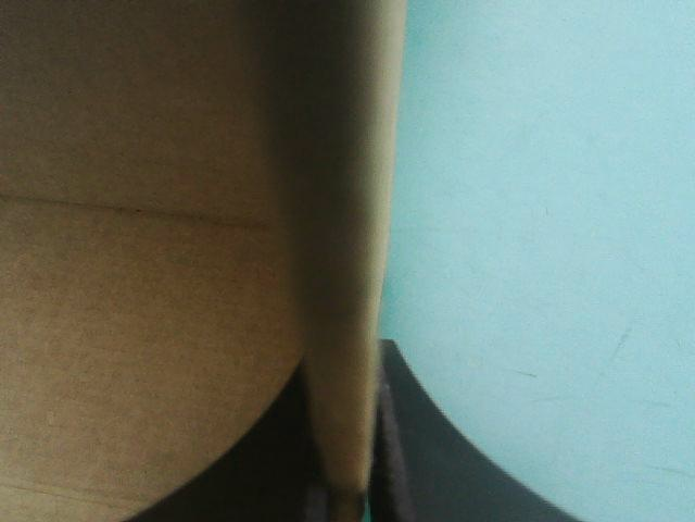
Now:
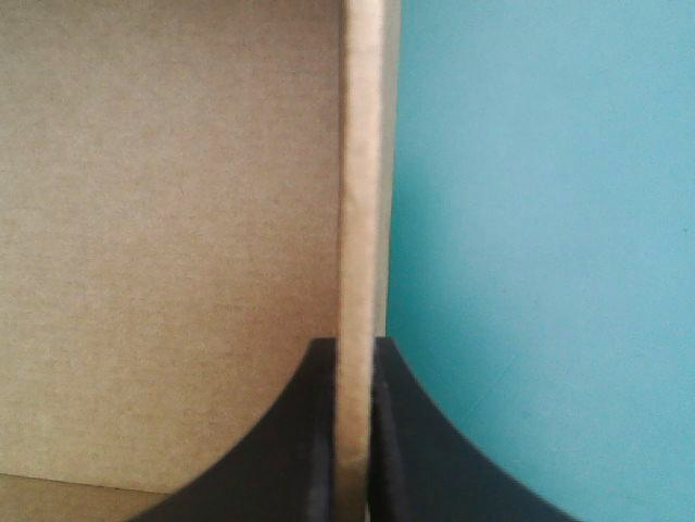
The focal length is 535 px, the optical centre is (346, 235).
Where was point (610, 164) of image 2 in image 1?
out of view
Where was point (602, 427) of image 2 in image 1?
[664, 154]
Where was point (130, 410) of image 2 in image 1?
out of view
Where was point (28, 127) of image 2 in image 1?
out of view
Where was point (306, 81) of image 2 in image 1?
out of view
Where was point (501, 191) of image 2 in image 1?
out of view
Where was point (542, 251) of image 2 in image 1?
out of view
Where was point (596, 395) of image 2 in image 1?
[656, 120]
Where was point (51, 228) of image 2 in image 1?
out of view
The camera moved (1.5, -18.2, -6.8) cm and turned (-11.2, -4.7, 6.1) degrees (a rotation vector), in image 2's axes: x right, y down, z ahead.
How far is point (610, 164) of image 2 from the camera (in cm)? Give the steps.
Same point in image 1: out of view, so can't triangulate
Depth ≈ 27.2 cm
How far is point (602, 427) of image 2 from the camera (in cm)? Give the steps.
Same point in image 1: (664, 154)
Lens distortion: small
Corrected for the turn = (664, 154) rotated by (11.2, 4.7, -6.1) degrees = (730, -6)
Shift in y = -6 − 427 = -433 px
Pixels from centre = -6 − 235 = -241 px
Depth = (focal length × move down − pixels from centre × move ahead) ÷ shift = (535 × (-18.2) − (-241) × (-6.8)) ÷ (-433) = (-9737 − 1638.8) ÷ (-433) = -11375.8 ÷ (-433) = 26.3 cm
